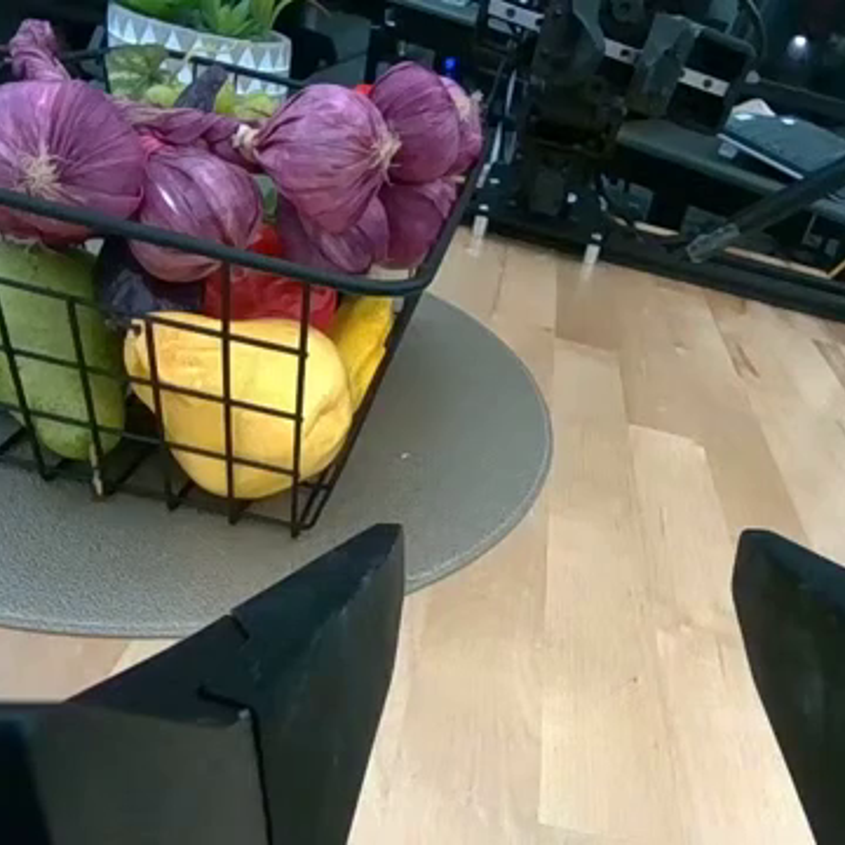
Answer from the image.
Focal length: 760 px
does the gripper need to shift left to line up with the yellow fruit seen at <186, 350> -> Yes.
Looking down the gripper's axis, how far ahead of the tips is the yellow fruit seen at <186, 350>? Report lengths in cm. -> About 17.7 centimeters, forward only.
